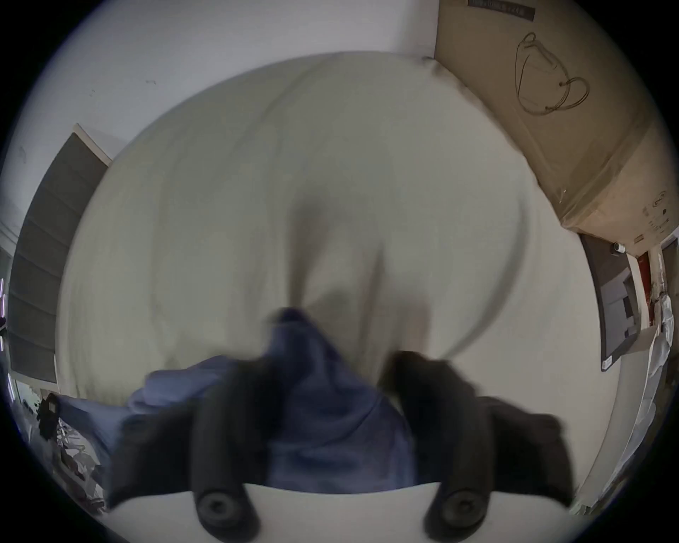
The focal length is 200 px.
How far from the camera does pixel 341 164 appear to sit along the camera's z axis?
0.155 metres

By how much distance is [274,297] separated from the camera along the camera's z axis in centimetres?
12.7

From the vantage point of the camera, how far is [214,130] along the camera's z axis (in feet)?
0.706

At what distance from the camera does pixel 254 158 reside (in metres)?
0.171

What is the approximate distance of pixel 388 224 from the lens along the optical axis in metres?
0.132

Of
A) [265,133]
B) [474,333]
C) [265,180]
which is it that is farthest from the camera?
[265,133]

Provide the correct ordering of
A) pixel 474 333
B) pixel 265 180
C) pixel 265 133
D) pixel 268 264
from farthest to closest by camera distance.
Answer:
1. pixel 265 133
2. pixel 265 180
3. pixel 268 264
4. pixel 474 333

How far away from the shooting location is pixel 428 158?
0.496ft

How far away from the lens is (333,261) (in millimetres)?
128

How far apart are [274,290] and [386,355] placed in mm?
81

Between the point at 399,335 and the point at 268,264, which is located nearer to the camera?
the point at 399,335

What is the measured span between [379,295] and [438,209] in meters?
0.079

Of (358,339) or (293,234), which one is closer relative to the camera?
(358,339)

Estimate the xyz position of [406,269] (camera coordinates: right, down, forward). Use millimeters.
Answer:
(42, -1, 121)

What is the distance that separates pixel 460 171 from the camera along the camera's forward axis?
145 millimetres

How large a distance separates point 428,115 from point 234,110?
0.294m

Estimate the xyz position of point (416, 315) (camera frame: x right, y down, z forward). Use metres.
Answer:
(0.046, 0.026, 0.112)

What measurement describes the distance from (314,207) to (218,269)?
0.087m

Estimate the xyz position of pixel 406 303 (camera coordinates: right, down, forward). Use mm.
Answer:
(40, 19, 115)

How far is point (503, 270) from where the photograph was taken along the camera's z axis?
11.4 centimetres

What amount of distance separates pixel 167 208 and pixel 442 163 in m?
0.294

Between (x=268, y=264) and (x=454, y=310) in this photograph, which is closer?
(x=454, y=310)

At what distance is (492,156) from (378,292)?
200mm
